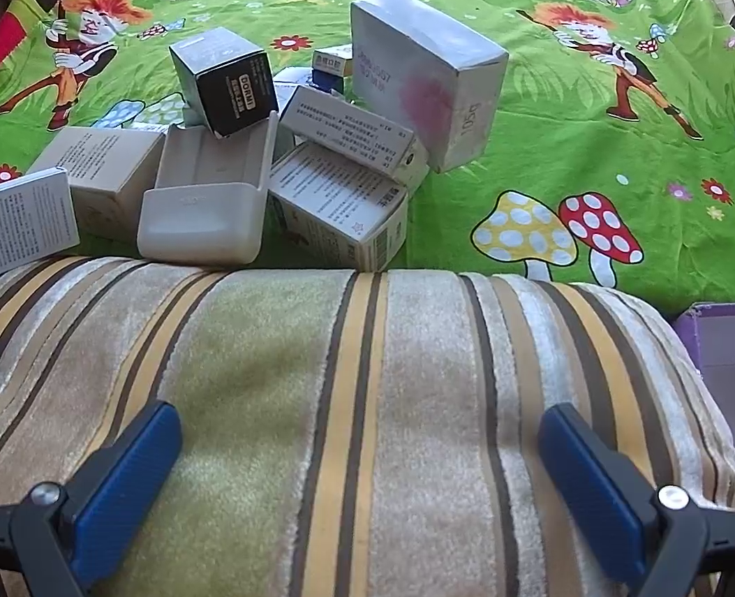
distance between pixel column 655, row 313 and the cartons seen at column 341, row 138: 16.8 cm.
the striped cushion seen at column 355, row 403 z-depth: 11.4 cm.
pixel column 657, row 29 distance from the striped cushion seen at column 355, row 403: 56.7 cm.
distance camera to the cartons seen at column 341, row 138: 20.0 cm.
depth of pixel column 386, row 338: 13.1 cm.
foreground pick, pixel column 212, row 170 vs pixel column 655, row 313: Pixel column 655, row 313.
